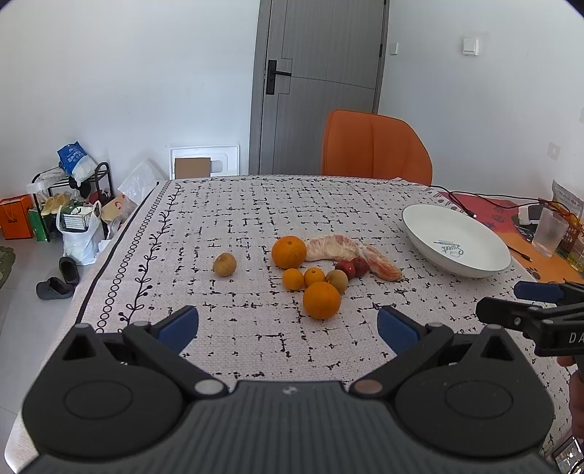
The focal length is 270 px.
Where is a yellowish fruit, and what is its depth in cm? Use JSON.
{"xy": [292, 279], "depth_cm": 29.3}
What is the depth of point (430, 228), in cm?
43.8
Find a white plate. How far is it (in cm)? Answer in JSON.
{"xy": [449, 237], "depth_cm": 42.7}
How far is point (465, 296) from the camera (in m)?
0.306
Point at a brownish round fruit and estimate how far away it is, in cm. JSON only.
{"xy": [337, 279], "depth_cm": 29.2}
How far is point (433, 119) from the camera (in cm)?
118.5
